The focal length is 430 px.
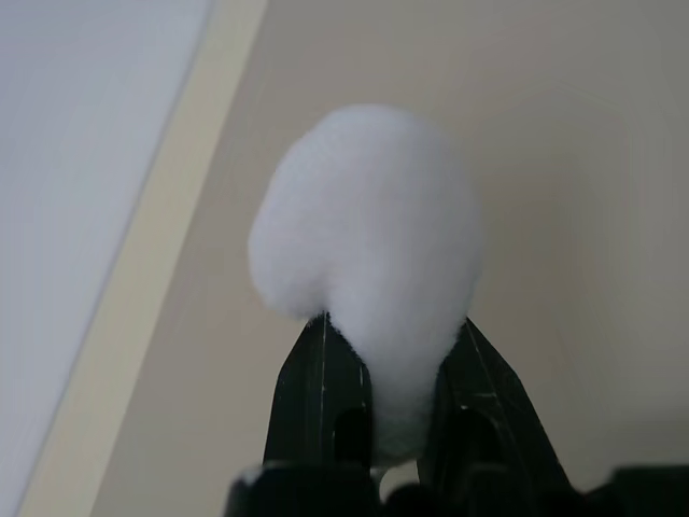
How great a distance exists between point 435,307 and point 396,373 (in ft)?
0.04

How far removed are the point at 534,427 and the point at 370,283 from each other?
32 millimetres

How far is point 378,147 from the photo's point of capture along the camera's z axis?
0.07 m

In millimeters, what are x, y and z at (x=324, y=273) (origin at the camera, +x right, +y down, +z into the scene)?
(-4, 2, 71)

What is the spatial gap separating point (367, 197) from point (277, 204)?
0.02 m

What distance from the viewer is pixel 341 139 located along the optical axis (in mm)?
70

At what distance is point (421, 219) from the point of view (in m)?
0.06

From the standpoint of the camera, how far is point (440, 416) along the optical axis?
6.2 cm

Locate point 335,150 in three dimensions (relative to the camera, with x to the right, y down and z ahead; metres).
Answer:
(-0.002, -0.018, 0.070)

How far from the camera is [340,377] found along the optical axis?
62 mm

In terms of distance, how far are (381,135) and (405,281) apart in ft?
0.08

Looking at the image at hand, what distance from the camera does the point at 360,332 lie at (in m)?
0.07

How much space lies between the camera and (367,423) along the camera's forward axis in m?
0.06

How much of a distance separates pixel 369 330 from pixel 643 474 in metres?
0.04

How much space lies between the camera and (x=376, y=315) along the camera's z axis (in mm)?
65

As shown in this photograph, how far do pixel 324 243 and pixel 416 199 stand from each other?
0.02m

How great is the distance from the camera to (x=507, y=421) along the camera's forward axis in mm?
60

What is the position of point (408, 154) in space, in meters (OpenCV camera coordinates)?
(0.010, -0.017, 0.066)
